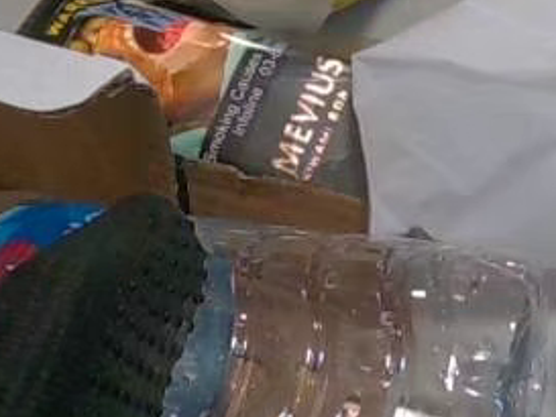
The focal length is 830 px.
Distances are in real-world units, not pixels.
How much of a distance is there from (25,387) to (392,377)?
0.240 feet

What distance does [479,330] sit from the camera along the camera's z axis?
0.131m

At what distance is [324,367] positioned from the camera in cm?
13.1

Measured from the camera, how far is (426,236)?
147 millimetres

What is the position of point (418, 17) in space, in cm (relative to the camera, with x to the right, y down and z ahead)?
(3.6, -5.0, 21.1)

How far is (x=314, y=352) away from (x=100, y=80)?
62mm

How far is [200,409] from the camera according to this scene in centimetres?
13.1

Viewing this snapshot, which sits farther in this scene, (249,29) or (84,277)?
(249,29)

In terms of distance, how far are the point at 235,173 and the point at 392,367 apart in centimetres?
5.8

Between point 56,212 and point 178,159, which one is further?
point 178,159

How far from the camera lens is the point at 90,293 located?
0.260 feet

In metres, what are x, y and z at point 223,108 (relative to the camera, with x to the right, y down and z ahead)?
(-0.011, -0.021, 0.176)

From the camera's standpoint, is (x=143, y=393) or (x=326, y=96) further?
(x=326, y=96)

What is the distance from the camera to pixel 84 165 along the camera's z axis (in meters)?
0.171

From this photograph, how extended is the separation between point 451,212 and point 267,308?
3.6cm

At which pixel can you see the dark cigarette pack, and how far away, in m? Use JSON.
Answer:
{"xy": [257, 94], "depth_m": 0.175}

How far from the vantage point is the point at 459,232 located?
0.477ft

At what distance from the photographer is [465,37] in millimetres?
158
